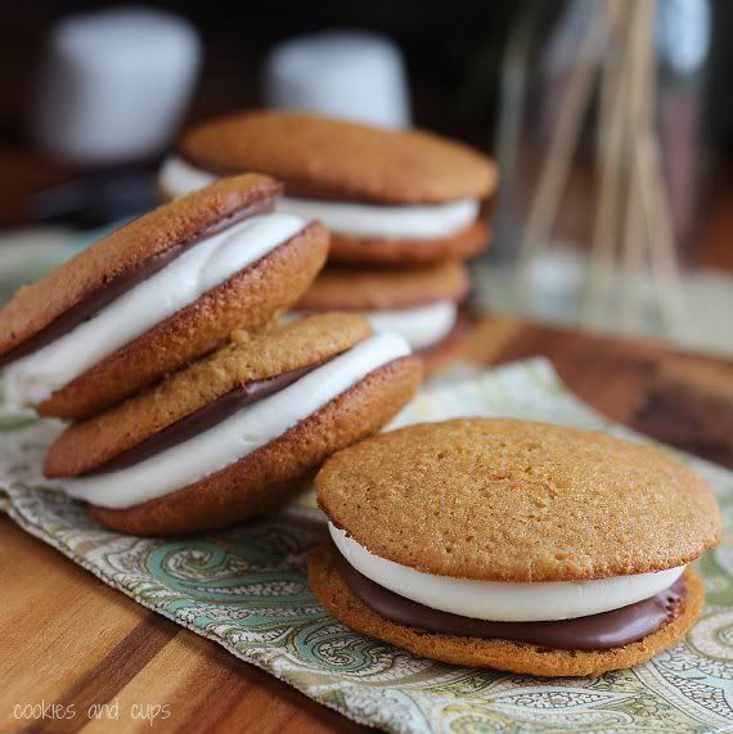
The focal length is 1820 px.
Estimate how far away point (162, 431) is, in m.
0.360
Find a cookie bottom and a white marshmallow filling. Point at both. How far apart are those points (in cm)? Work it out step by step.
Cookie bottom: pixel (490, 647), depth ≈ 33.5 cm
White marshmallow filling: pixel (503, 591), depth ≈ 33.1 cm
Gap across the image ≈ 1.1 cm
Depth gap = 33.5 − 33.1 = 0.4 cm
Straight-line distance = √(gap across the image² + depth gap²) = √(1.1² + 0.4²) = 1.2 cm
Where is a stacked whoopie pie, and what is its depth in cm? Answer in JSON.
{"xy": [515, 546], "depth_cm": 32.9}
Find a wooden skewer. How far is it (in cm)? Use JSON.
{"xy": [560, 156], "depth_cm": 60.2}
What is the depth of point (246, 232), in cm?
36.6
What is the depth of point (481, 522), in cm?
33.5
